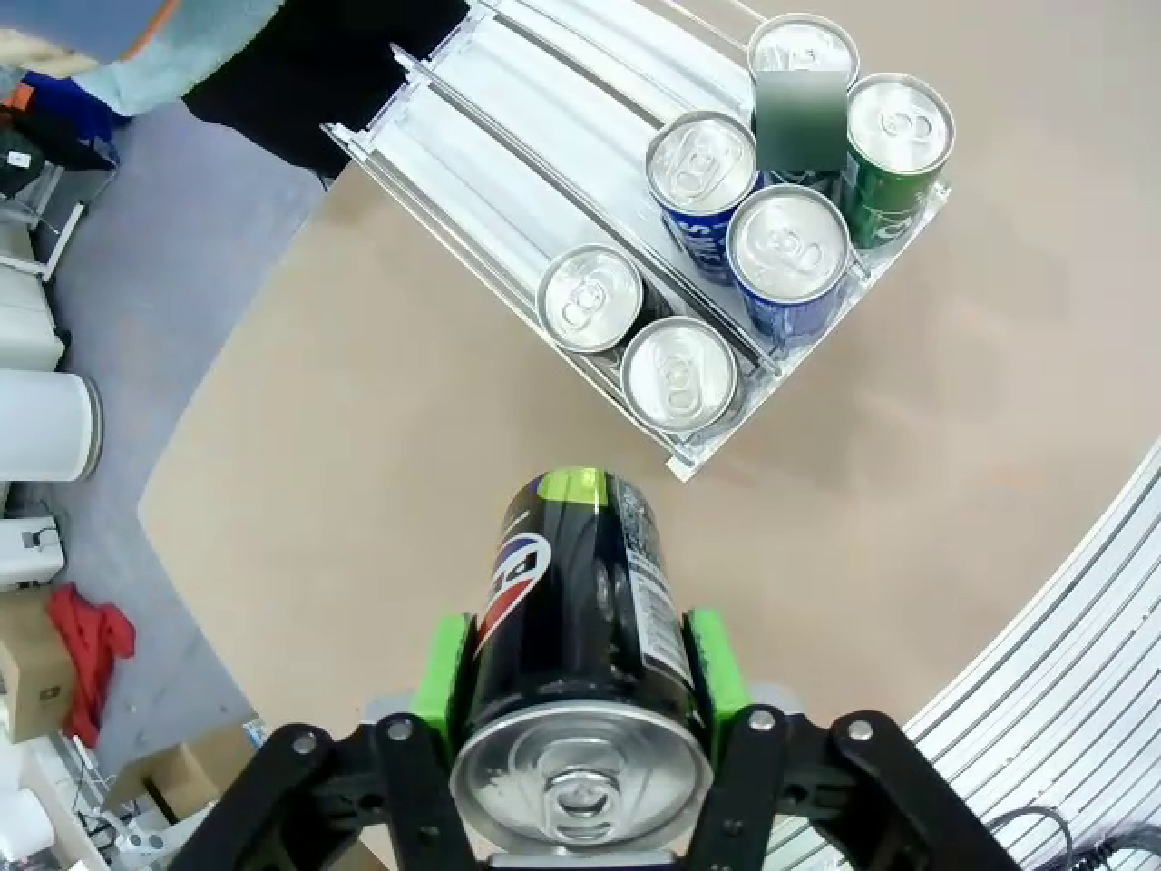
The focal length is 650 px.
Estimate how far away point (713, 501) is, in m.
0.40
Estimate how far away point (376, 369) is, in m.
0.48
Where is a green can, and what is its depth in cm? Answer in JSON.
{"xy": [900, 126], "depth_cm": 23.8}
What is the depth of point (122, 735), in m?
1.84
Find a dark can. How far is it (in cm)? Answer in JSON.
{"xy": [583, 757], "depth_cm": 10.6}
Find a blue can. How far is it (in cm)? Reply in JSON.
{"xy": [702, 155], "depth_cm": 26.5}
